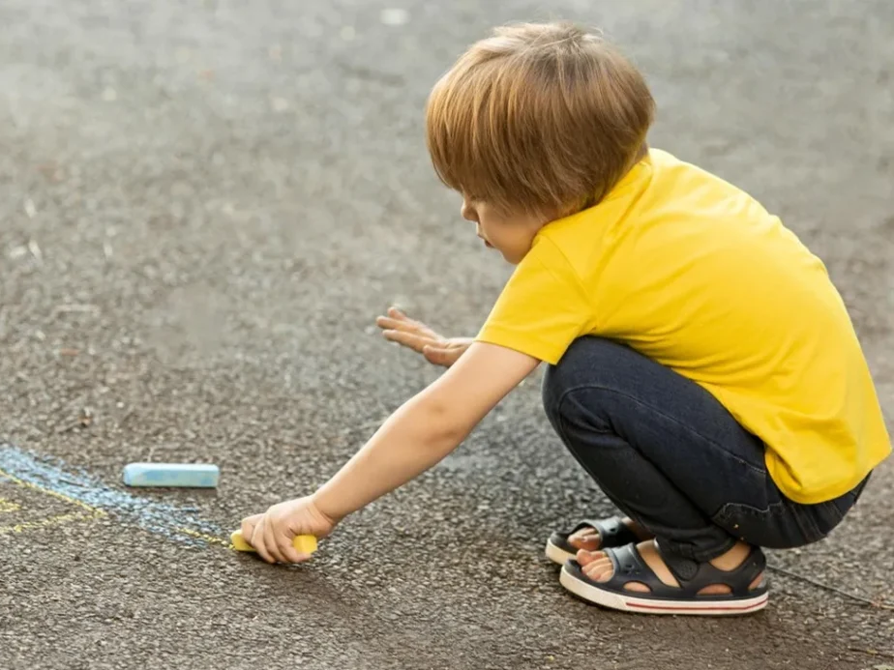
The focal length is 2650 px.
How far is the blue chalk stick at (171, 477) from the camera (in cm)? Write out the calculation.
Opposite edges: (122, 474), (220, 475)
True size ≈ 18.1 cm
Size in the image = √((220 − 122)² + (475 − 474)²) = 98 px
Distance from the camera = focal length × true size / size in the image = 2650 × 18.1 / 98 = 489.4 cm
